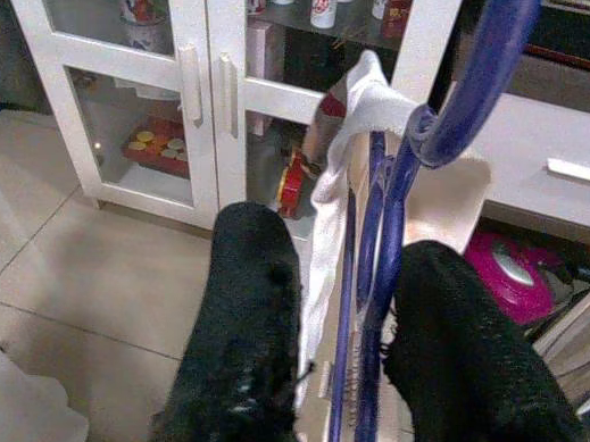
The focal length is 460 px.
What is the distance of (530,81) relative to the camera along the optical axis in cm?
64.9

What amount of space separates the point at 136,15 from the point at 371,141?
838 millimetres

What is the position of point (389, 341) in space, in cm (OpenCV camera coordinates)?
(1.8, 2.3, 8.8)

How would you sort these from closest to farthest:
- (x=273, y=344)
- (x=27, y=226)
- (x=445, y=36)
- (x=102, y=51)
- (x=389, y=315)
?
(x=273, y=344), (x=389, y=315), (x=445, y=36), (x=102, y=51), (x=27, y=226)

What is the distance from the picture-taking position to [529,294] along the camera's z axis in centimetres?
90.7

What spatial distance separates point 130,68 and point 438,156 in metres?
0.878

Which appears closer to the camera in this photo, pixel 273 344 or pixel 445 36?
pixel 273 344

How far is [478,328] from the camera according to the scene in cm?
6.7

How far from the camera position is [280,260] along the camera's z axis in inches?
3.06

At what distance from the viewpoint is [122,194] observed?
3.691ft

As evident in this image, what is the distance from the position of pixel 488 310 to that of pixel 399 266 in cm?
2.0

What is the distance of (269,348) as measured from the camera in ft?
0.204

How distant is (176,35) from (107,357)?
0.621m

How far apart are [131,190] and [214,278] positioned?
1.107 meters

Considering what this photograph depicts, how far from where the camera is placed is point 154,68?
823mm

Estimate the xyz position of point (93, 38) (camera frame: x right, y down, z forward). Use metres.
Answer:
(-0.368, -0.335, 0.843)

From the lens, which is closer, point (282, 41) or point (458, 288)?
point (458, 288)

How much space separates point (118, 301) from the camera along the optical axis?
0.997 metres

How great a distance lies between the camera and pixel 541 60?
0.656 metres

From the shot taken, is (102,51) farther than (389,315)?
Yes

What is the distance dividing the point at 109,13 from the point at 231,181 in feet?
1.280

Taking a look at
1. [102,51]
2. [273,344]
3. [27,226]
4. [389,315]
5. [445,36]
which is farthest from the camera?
[27,226]

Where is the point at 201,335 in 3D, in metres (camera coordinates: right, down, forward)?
(-0.013, 0.016, 0.065)
